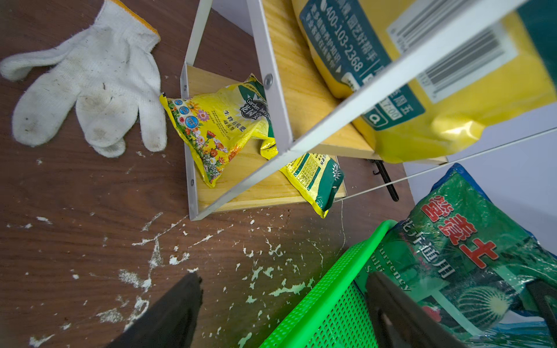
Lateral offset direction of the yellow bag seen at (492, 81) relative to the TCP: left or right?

That's right.

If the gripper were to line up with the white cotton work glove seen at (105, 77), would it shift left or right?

Confirmed: left.

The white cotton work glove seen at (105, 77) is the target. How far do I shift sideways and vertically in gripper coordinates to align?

It's 19.9 cm to the left and 7.7 cm up in the gripper's frame.

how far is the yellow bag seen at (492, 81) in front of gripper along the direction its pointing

Approximately 1.8 cm.

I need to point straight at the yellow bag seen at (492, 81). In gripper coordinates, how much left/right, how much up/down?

The in-plane displacement from the gripper axis to the yellow bag seen at (492, 81) amounts to 8.0 cm to the right and 8.3 cm up.

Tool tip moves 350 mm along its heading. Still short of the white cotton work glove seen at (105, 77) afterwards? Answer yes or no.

No

